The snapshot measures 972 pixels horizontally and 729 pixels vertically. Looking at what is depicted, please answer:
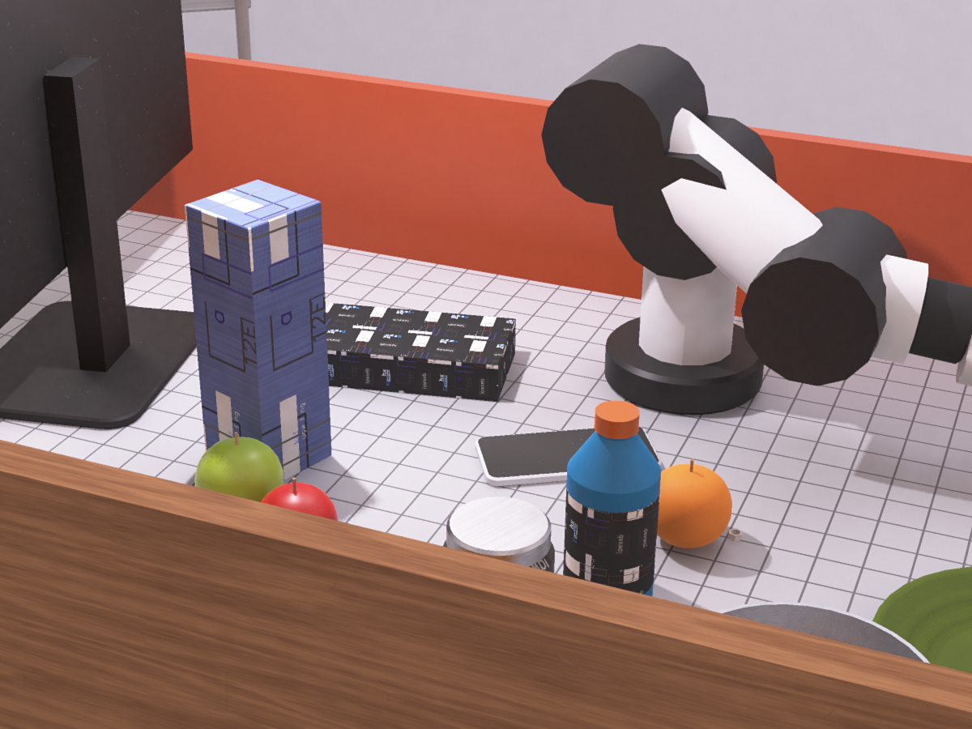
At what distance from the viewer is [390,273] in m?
1.610

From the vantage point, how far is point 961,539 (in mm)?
1177

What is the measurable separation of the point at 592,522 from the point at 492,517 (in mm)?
141

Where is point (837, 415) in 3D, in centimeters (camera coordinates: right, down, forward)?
(30.5, 4.5, 134.8)

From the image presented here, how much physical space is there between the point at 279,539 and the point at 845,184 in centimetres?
106.2

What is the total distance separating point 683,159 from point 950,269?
0.397 meters

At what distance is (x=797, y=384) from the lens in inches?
55.08

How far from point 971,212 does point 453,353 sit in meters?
0.522

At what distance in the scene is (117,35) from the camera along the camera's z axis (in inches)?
55.38

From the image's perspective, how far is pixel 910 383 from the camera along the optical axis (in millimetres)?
1403

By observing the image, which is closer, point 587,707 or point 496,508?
point 587,707

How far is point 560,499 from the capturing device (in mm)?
1223

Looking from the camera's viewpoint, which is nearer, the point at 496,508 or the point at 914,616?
the point at 496,508

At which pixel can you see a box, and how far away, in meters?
(262, 320), 1.168 meters

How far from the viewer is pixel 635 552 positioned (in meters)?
1.062

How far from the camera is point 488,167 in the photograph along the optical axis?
165.8cm

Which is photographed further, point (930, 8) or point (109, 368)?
point (930, 8)

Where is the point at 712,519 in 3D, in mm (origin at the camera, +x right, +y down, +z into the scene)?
(165, 113, 1133)
